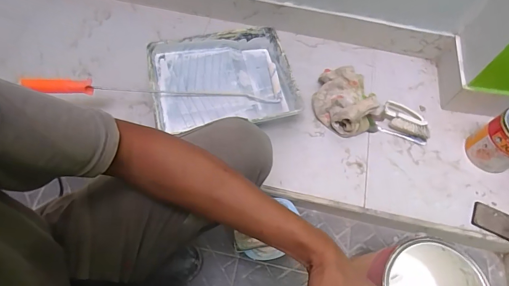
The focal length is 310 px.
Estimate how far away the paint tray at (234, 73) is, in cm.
79.9
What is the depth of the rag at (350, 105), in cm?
78.8
